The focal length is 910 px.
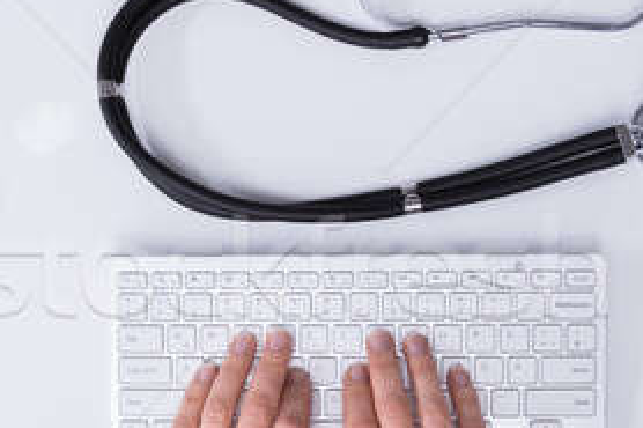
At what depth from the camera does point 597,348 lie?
683mm

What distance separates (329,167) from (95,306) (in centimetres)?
21

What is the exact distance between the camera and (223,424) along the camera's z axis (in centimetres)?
68

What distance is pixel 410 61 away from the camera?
72 centimetres

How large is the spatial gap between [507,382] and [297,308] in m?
0.17

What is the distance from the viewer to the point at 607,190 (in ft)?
2.32

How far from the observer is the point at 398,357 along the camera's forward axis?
0.68 m

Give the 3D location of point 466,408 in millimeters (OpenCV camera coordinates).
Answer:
(107, 145, 677)

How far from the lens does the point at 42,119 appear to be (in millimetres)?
708

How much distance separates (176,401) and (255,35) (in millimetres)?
287

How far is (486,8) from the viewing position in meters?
0.72

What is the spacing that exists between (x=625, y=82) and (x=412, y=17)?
17cm

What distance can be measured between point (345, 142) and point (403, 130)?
0.15 ft

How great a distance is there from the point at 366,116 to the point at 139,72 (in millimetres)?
179

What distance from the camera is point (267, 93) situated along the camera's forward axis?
71 cm

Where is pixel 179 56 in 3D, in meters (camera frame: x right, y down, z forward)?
(-0.11, -0.12, 0.71)

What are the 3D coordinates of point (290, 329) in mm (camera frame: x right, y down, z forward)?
(-24, 87, 682)

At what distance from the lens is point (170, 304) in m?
0.68
